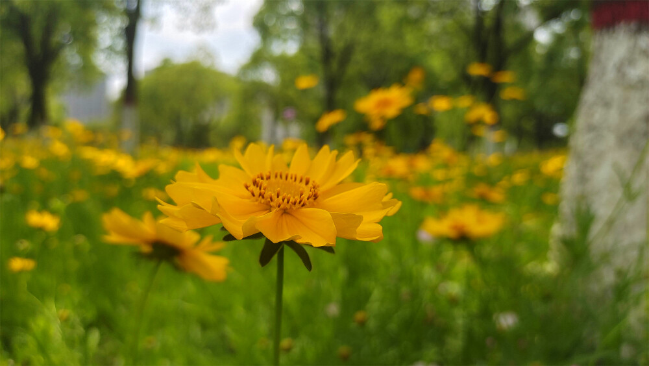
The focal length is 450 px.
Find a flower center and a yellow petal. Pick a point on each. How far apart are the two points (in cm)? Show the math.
Flower center: at (283, 190), depth ≈ 10.4 cm
Yellow petal: at (298, 226), depth ≈ 9.5 cm
Offset across the image ≈ 0.9 cm
Depth offset = 10.4 − 9.5 = 0.9 cm
Straight-line distance = √(offset across the image² + depth offset²) = √(0.9² + 0.9²) = 1.3 cm
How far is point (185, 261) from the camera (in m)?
0.139
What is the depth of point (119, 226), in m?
0.128
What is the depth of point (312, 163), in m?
0.109
